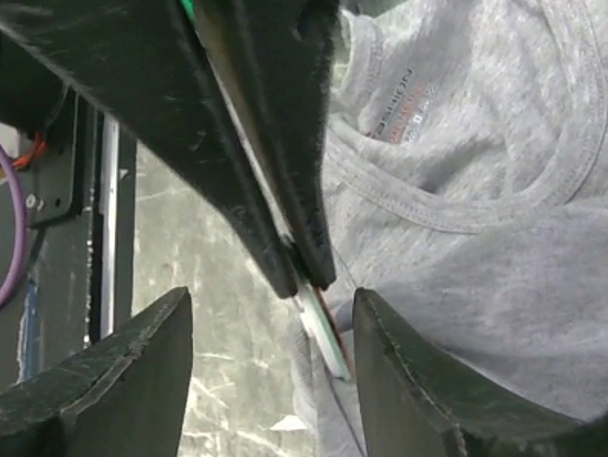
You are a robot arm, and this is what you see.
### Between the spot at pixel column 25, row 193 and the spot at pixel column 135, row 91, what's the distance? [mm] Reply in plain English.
I'd say 406 millimetres.

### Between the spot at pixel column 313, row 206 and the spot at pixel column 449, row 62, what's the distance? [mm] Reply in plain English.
I'd say 183 millimetres.

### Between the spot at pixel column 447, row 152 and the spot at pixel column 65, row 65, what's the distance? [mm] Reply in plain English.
I'd say 215 millimetres.

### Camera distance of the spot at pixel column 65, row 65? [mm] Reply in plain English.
Depth: 76 millimetres.

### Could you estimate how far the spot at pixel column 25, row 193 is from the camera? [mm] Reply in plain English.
Maybe 446 millimetres.

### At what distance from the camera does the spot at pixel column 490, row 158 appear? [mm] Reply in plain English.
Roughly 263 millimetres from the viewpoint.

